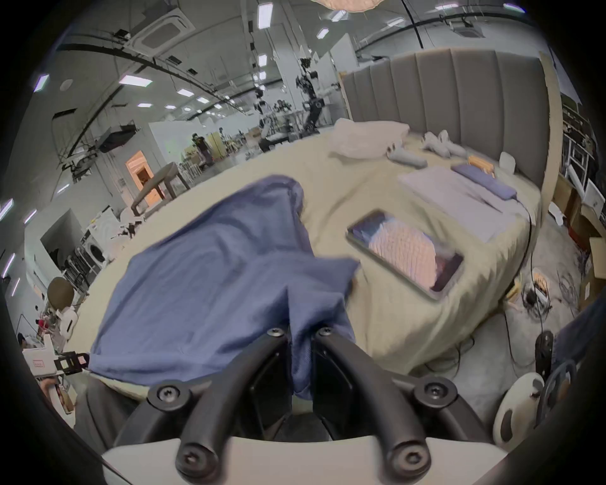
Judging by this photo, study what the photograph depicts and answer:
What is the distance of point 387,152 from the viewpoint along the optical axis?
0.422 meters

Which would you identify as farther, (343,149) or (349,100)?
(349,100)

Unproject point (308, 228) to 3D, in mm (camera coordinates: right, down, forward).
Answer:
(8, -23, 284)

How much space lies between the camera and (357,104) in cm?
82.8

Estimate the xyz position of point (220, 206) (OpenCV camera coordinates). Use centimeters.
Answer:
(-21.0, -9.3, 41.7)

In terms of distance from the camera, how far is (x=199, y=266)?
29.4 cm

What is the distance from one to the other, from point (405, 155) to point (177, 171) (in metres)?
1.858

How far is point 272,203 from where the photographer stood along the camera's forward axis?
34.8 centimetres

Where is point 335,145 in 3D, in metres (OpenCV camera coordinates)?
(0.105, -0.313, 0.515)

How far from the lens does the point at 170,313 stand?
22.7 centimetres

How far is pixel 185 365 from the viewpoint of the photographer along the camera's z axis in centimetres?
13.0

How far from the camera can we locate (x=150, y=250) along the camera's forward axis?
1.457 ft

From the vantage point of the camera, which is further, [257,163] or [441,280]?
[257,163]

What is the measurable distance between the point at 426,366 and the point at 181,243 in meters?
0.544

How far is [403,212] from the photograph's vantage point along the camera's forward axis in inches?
9.62

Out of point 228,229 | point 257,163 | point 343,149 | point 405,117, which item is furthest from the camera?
point 257,163

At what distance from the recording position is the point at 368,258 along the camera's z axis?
0.676 ft

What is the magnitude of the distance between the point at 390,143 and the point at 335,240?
1.223ft

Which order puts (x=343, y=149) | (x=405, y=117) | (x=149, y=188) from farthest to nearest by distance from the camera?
(x=149, y=188)
(x=405, y=117)
(x=343, y=149)

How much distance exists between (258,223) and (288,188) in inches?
4.51

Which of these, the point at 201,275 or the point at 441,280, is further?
the point at 201,275

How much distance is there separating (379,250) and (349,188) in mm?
182
